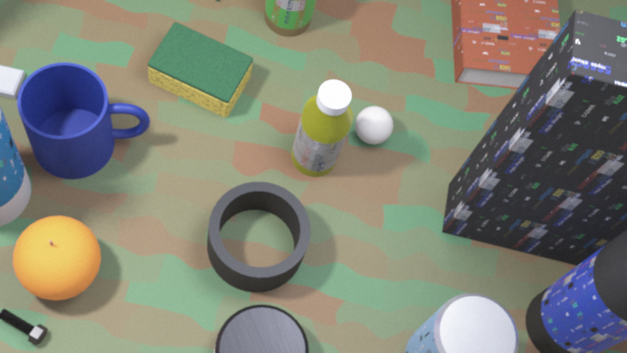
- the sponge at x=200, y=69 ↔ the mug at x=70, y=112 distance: 14 cm
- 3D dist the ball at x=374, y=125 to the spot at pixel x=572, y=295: 26 cm
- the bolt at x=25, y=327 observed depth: 74 cm
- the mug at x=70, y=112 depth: 84 cm
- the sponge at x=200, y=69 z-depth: 85 cm
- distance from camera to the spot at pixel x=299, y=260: 77 cm
